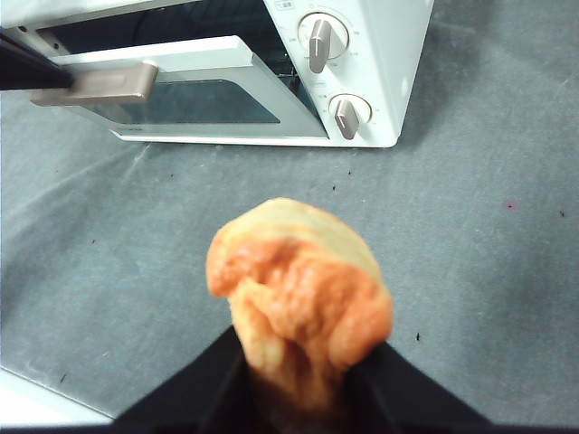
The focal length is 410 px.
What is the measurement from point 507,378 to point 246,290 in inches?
10.47

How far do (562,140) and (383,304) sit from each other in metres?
0.346

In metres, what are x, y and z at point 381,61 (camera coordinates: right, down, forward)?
(0.062, -0.113, 0.299)

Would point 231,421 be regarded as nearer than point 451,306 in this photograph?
Yes

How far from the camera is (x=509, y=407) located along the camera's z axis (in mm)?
270

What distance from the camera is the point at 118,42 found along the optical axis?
1.577ft

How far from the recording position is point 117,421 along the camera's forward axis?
0.068 meters

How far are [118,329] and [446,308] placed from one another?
314mm

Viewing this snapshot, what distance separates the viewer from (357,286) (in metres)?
0.082

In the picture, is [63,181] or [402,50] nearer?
[402,50]

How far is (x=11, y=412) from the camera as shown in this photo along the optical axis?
1.342 ft

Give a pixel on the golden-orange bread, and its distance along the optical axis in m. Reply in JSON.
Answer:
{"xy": [298, 279], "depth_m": 0.080}

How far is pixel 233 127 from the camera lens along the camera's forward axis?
436 mm

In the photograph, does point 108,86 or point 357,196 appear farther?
point 357,196

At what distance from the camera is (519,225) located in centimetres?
32.5

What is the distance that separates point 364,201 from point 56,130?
52.7 cm

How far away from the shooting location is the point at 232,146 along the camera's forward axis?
0.487 meters

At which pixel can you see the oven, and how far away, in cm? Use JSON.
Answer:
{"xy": [389, 81], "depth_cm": 32.2}

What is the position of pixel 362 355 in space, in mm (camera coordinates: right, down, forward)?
(14, 29, 86)
